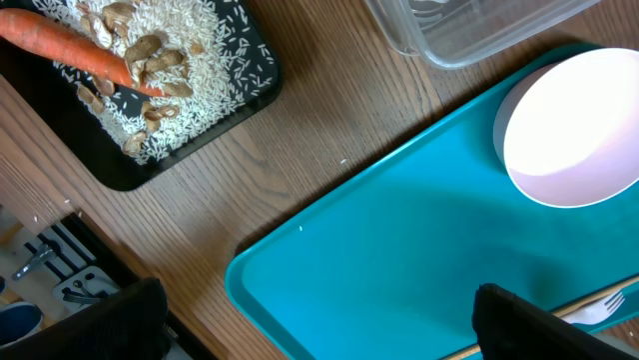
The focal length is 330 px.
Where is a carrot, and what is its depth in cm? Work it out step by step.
Position in the image: (32, 31)
Edges: (60, 62), (72, 31)
Size in the image = sqrt((72 - 60)^2 + (62 - 31)^2) = 33 px
Actual size: about 2.6 cm
Depth = focal length * actual size / size in the image = 330 * 2.6 / 33 = 26.0 cm
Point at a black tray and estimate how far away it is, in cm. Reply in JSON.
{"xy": [27, 70], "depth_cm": 27.3}
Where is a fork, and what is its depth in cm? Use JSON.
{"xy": [589, 315], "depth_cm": 35.0}
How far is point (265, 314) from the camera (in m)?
0.369
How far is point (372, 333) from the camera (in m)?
0.379
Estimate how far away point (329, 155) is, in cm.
30.4
